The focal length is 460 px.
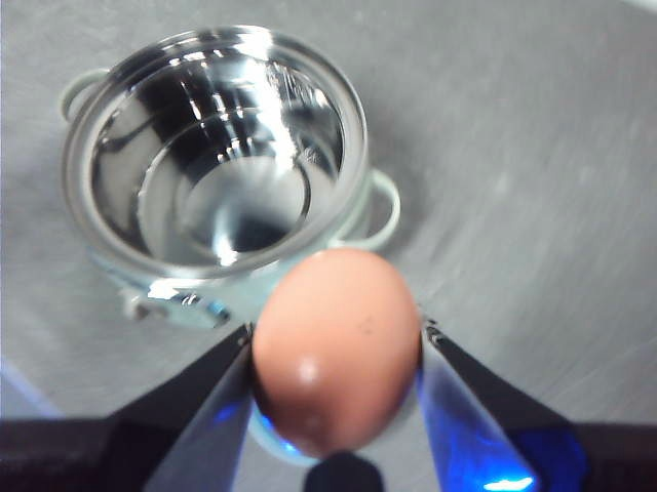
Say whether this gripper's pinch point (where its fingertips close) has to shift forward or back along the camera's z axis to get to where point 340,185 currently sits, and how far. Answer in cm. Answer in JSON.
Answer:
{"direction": "forward", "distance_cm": 21.0}

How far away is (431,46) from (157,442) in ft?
1.892

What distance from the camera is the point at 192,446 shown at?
83 millimetres

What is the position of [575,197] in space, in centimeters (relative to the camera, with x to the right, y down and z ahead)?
(24.4, -4.8, 47.5)

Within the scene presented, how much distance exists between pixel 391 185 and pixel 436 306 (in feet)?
0.464

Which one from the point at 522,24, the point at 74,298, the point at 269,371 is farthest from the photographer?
the point at 522,24

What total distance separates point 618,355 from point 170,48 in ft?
1.525

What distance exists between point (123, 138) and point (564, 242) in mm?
417

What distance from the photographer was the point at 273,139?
45.9 cm

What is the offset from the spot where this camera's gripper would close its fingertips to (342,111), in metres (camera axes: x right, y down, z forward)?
(0.004, -0.131, 0.230)

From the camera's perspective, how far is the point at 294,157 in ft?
1.532

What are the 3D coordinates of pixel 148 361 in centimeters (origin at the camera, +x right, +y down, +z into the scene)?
(-17.2, 10.7, 42.5)

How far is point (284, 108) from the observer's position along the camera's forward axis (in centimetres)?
41.9

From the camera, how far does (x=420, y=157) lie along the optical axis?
501mm

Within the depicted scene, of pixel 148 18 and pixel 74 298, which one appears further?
pixel 148 18

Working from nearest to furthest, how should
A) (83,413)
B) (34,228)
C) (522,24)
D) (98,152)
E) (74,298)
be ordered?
(98,152) < (83,413) < (74,298) < (34,228) < (522,24)

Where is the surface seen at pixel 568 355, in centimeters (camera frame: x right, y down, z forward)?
(20.6, 9.9, 41.5)

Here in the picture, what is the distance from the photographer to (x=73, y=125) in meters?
0.368

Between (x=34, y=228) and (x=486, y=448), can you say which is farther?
(x=34, y=228)

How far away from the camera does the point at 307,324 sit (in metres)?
0.108

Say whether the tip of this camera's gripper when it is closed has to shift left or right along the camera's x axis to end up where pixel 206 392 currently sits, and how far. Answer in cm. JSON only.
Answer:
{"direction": "left", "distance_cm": 2.5}

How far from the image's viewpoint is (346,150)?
0.355 metres

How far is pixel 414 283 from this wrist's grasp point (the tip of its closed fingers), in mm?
322

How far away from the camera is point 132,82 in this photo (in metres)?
0.381

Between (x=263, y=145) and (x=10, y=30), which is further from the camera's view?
(x=10, y=30)

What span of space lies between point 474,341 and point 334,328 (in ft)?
1.140

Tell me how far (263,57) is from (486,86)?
0.276m
